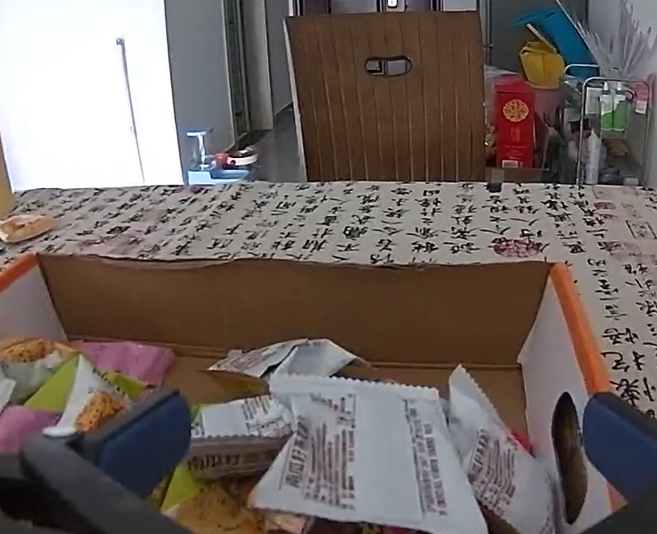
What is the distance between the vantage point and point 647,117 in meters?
1.817

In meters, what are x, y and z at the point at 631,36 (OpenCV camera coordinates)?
(1.135, -0.879, 1.964)

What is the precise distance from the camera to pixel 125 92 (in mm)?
2761

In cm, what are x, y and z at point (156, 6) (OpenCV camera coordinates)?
(-82.7, -120.3, 256.4)

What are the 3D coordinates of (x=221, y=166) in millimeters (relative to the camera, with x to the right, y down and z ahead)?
(-545, -503, 2997)

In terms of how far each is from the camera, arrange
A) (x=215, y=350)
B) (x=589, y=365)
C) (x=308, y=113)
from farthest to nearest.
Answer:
(x=308, y=113)
(x=215, y=350)
(x=589, y=365)

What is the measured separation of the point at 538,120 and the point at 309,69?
1.041m

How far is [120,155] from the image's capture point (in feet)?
9.537

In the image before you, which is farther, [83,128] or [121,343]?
[83,128]

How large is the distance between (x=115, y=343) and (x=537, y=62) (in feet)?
8.197

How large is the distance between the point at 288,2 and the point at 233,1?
1147 millimetres

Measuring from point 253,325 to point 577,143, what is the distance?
188.2 centimetres

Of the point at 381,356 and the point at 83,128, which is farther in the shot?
the point at 83,128

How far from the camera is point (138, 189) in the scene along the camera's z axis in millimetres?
720

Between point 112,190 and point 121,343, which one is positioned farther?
point 112,190

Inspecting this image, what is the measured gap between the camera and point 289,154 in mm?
3561

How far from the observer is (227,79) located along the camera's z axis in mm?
3448

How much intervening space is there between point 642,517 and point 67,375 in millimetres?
295

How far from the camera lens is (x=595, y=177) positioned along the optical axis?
1.944 metres

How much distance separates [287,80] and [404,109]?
3629mm

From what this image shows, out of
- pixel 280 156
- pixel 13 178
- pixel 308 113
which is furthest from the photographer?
pixel 280 156

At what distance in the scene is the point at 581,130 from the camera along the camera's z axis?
1903 mm

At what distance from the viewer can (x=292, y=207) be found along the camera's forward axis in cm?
61.7
